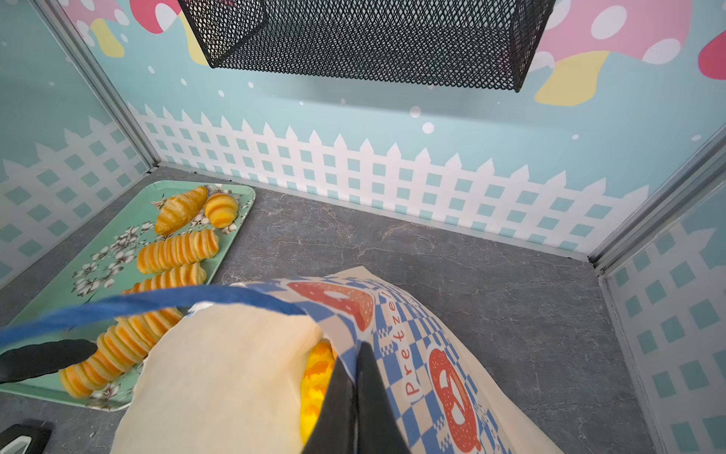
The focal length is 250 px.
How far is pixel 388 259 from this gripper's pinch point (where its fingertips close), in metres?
0.43

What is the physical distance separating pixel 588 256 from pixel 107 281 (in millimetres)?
981

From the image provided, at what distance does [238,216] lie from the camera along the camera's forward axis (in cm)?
59.9

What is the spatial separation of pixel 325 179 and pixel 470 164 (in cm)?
33.4

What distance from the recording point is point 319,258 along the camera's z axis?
526 mm

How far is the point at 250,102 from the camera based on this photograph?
0.56 m

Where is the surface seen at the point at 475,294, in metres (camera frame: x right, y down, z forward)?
(0.219, 0.133, 0.467)

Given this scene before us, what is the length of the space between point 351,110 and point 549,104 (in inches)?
12.78

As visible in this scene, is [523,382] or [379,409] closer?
[379,409]

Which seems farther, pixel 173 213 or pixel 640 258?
pixel 173 213

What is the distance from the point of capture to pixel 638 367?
0.42 m

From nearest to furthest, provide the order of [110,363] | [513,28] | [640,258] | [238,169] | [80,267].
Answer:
1. [513,28]
2. [110,363]
3. [640,258]
4. [80,267]
5. [238,169]

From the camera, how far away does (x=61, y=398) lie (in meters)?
0.37

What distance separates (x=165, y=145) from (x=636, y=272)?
3.766 ft

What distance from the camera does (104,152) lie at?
0.69 meters

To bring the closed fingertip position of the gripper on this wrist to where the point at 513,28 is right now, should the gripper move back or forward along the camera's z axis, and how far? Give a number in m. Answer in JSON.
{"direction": "forward", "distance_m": 0.202}

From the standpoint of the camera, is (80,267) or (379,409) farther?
(80,267)

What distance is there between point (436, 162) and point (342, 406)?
19.56 inches

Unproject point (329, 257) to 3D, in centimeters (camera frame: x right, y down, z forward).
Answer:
(-5.5, 7.7, 52.7)

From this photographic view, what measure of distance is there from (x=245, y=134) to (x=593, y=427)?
0.80m

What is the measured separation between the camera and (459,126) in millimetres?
449

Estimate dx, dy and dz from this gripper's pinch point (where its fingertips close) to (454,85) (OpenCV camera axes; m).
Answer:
(0.099, -0.174, 0.159)

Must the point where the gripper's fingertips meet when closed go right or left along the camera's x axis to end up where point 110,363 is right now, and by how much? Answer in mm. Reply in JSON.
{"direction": "left", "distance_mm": 356}

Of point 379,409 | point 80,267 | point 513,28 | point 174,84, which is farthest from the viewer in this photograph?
point 174,84

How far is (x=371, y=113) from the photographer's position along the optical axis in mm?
487

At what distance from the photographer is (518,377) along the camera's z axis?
381 millimetres

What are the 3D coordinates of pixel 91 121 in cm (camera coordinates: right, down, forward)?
(-67.5, -22.9, 64.6)
